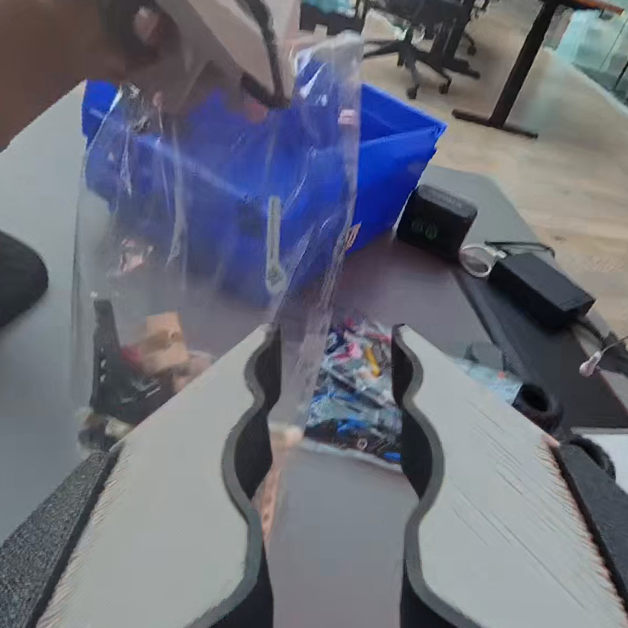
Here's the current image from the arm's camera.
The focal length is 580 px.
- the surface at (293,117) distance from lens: 24cm
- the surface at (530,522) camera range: 8cm
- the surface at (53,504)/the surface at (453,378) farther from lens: The surface at (453,378)
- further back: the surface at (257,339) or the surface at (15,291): The surface at (15,291)
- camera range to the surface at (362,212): 58cm
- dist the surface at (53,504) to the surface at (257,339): 5cm
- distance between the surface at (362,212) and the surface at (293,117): 35cm
